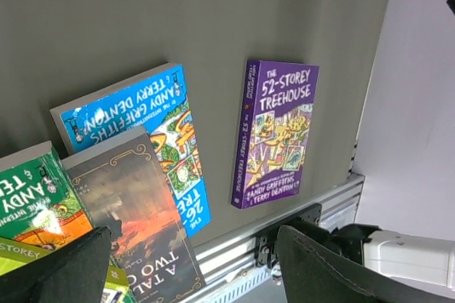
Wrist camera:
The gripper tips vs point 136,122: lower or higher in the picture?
Lower
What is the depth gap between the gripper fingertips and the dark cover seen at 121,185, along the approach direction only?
Around 10.4 cm
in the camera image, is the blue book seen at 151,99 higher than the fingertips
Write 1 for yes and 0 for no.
1
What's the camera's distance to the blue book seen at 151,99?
Around 30.6 cm
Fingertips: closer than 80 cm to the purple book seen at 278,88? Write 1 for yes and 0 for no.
1
